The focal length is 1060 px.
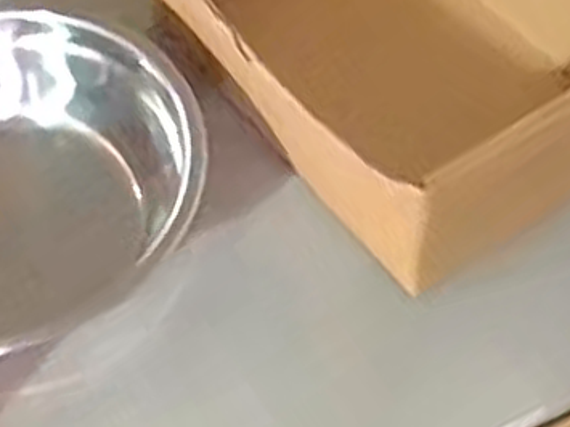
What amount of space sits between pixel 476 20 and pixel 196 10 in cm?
20.5

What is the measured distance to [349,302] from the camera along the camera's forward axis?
0.707 meters

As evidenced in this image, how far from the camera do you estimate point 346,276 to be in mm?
706

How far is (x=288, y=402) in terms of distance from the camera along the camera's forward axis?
70.1 cm

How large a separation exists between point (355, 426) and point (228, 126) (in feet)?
0.756

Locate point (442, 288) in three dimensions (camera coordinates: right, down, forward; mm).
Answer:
(103, 49, 708)

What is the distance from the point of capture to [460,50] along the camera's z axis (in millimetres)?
711

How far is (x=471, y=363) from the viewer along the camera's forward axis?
27.80 inches

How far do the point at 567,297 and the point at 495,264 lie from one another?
50mm

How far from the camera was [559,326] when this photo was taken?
695 millimetres

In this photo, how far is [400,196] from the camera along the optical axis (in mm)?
560

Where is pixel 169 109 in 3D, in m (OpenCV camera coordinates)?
(-0.071, -0.064, 0.653)

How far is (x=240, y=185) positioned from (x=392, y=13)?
0.163 metres

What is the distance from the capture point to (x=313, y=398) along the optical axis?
27.75 inches

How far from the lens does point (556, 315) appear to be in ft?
2.280

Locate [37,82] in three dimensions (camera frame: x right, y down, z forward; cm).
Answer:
(-15.7, -8.3, 66.7)
